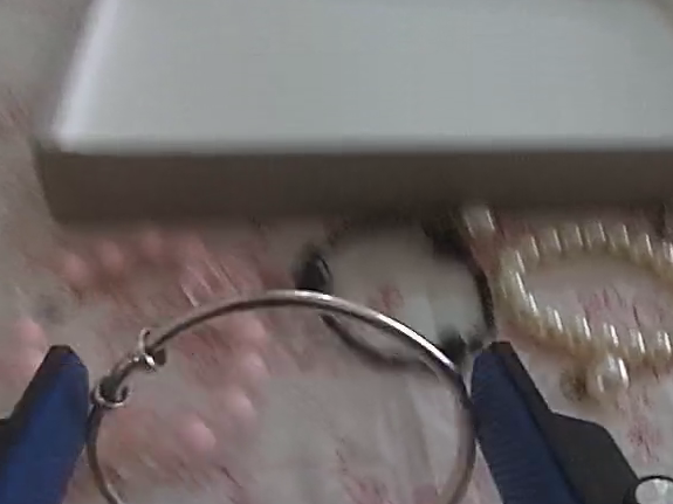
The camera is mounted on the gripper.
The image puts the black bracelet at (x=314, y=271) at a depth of 225 mm.
